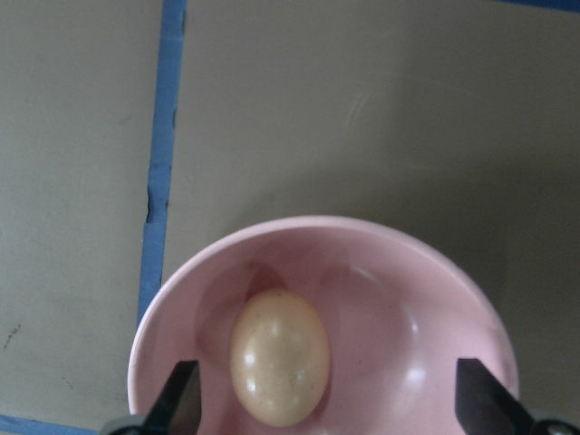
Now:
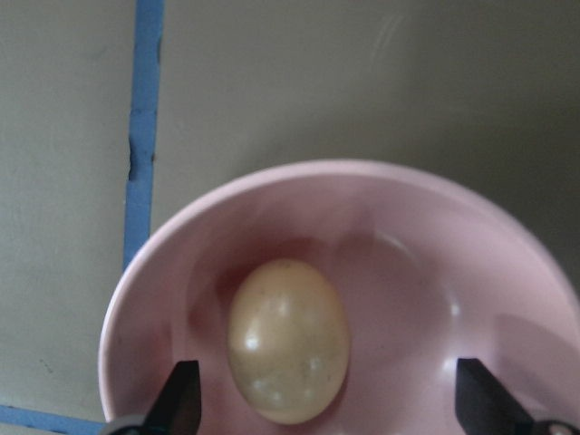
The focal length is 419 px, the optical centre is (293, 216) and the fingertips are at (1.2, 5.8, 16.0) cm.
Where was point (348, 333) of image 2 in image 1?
[328, 349]
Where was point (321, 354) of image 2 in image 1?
[305, 367]
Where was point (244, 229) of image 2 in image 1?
[244, 266]
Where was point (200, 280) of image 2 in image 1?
[207, 306]
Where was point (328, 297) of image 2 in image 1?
[312, 320]
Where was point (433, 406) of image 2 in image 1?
[403, 410]
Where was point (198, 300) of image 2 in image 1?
[205, 323]
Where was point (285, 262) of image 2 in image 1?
[276, 291]
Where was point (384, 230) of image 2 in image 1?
[358, 266]
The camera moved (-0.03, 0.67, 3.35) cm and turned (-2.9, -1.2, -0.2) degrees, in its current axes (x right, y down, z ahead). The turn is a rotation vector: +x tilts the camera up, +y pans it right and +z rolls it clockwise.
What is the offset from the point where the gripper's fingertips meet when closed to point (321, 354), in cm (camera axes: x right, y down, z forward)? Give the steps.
Same point in image 1: (305, 367)
Lens distortion: small
Without the rotation = (305, 367) rotated by (2.9, 1.2, 0.2) degrees = (313, 344)
Disparity in y = 344 − 354 = -10 px
Pixels from centre = 344 − 216 = 128 px
Depth = (focal length × move down − pixels from centre × move ahead) / disparity = (419 × 0.67 − 128 × 3.35) / (-10) = (280.73 − 428.8) / (-10) = -148.07 / (-10) = 14.8 cm
Right of the camera = (x − centre x) × depth / focal length = (321 − 293) × 14.8 / 419 = 1.0 cm
Down from the camera = (y − centre y) × depth / focal length = (354 − 216) × 14.8 / 419 = 4.9 cm
From the fingertips = (right, down, depth) − fingertips = (1.0, 4.9, 14.8) − (1.2, 5.8, 16.0) = (-0.2, -0.9, -1.2) cm
Would closing now pinch that exact spot? maybe
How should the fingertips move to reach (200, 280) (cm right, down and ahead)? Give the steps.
Same point in image 1: (207, 306)
Lens distortion: small
Without the rotation = (207, 306) rotated by (2.9, 1.2, 0.2) degrees = (217, 283)
Disparity in x = 217 − 200 = 17 px
Pixels from centre = 217 − 293 = -76 px
Depth = (focal length × move right − pixels from centre × move ahead) / disparity = (419 × (-0.03) − (-76) × 3.35) / 17 = (-12.57 − (-254.6)) / 17 = 242.03 / 17 = 14.2 cm
Right of the camera = (x − centre x) × depth / focal length = (200 − 293) × 14.2 / 419 = -3.2 cm
Down from the camera = (y − centre y) × depth / focal length = (280 − 216) × 14.2 / 419 = 2.2 cm
From the fingertips = (right, down, depth) − fingertips = (-3.2, 2.2, 14.2) − (1.2, 5.8, 16.0) = (-4.4, -3.6, -1.8) cm
Would closing now pinch that exact spot? no
